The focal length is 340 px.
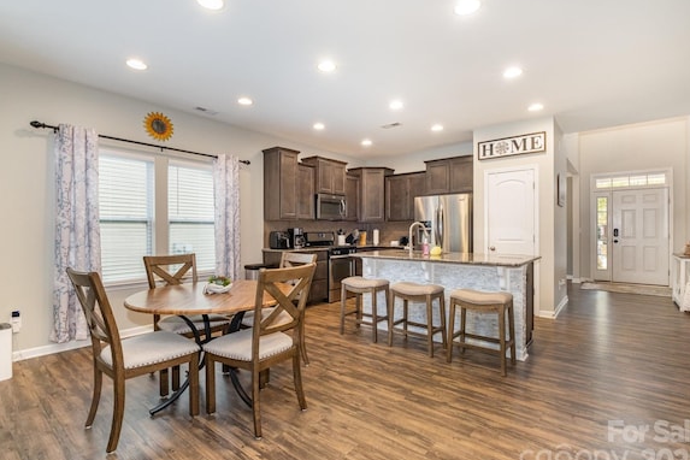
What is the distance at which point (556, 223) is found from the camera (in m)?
4.94

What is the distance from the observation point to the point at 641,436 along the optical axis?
2024 millimetres

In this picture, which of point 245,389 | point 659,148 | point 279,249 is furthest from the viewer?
point 659,148

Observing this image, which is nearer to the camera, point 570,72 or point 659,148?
point 570,72

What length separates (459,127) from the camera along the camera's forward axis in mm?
5269

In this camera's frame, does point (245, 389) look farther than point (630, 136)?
No

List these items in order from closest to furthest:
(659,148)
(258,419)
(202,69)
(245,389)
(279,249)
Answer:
(258,419) < (245,389) < (202,69) < (279,249) < (659,148)

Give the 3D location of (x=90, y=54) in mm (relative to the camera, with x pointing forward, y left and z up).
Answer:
(3068, 2240, 1543)

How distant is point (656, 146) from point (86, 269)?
9.78m

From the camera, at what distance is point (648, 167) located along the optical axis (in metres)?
7.03

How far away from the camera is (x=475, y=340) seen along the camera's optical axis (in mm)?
3541

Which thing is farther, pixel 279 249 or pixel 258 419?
pixel 279 249

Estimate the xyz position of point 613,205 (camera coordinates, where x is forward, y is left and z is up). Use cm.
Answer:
(754, -590, 54)

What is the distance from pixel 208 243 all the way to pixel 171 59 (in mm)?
2455

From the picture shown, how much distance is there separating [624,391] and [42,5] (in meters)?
5.03

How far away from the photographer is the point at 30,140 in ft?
11.2

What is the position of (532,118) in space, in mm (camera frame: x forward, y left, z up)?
(4799, -2617, 1548)

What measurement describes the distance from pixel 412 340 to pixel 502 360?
1.16m

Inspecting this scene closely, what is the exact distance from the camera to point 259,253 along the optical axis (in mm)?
5468

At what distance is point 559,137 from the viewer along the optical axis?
17.0ft

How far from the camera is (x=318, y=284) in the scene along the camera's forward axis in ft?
18.7

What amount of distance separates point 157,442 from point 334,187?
4.86m

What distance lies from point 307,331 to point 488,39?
350 cm
